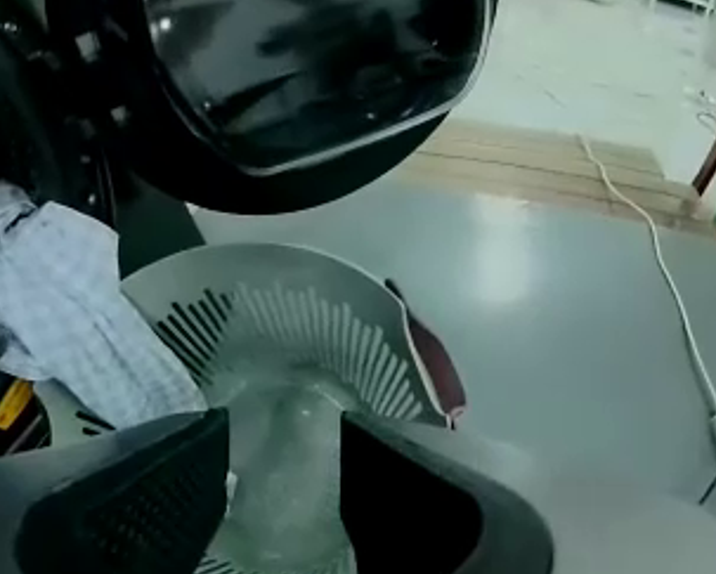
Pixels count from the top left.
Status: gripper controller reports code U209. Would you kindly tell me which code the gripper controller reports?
U209
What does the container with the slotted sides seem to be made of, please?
It seems to be made of plastic.
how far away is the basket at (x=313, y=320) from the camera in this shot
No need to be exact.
Its depth is about 41 cm.
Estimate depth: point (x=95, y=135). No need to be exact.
Roughly 24 cm.
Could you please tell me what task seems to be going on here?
Handling laundry at a washing machine
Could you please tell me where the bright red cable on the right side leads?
The cable on the right is actually white or cream rather than bright red, and it runs from the wooden-looking strip down towards the right edge.
